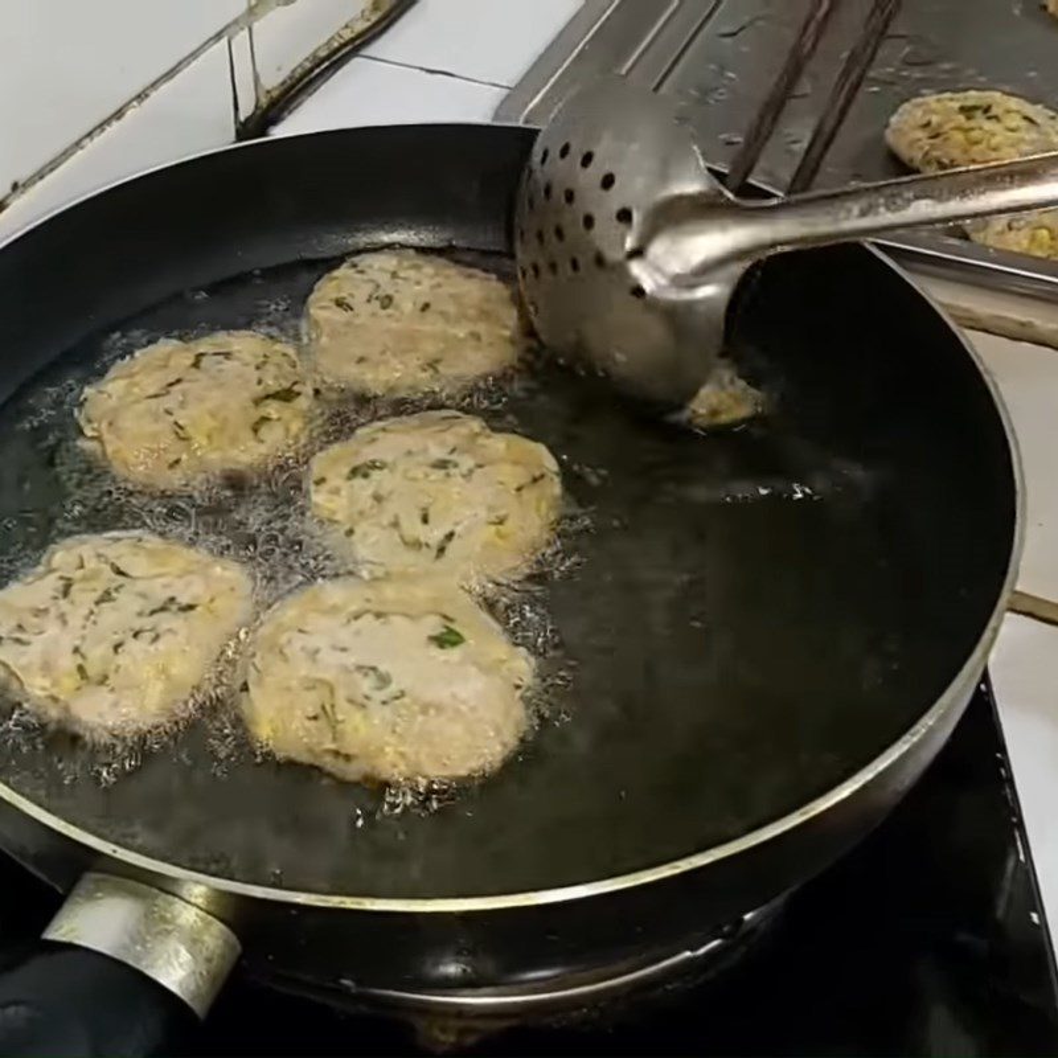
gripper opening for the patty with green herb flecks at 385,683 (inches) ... 3
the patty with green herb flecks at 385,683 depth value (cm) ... 62
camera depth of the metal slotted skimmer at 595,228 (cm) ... 67
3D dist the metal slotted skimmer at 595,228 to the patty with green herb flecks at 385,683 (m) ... 0.15
